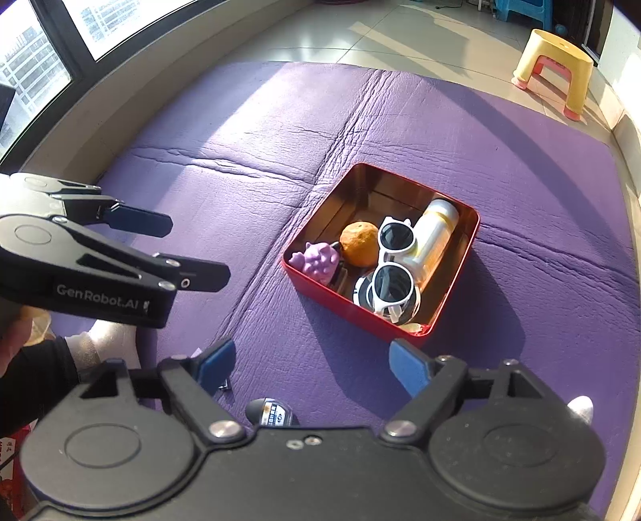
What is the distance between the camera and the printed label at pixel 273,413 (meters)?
approximately 0.311 meters
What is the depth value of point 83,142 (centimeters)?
approximately 59.9 centimeters
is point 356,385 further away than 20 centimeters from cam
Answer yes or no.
yes
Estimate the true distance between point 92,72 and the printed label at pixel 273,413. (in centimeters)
approximately 96.4 centimeters
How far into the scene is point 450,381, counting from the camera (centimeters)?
approximately 7.6 centimeters
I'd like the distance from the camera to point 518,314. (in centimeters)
approximately 32.7 centimeters
